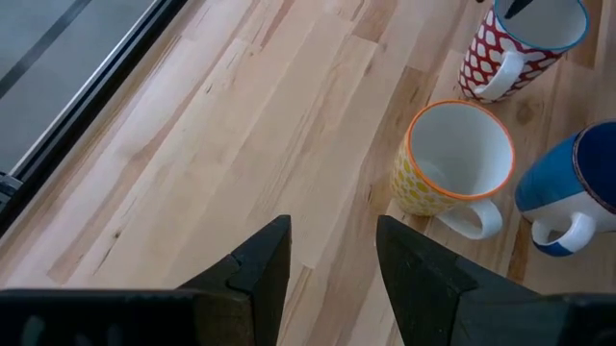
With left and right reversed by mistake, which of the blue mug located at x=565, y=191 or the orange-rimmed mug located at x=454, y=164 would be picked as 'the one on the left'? the blue mug
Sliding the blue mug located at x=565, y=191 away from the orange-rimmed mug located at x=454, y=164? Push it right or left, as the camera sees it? right
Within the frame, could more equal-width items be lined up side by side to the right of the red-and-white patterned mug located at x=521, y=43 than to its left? no
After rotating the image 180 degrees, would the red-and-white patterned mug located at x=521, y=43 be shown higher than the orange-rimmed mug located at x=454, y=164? no
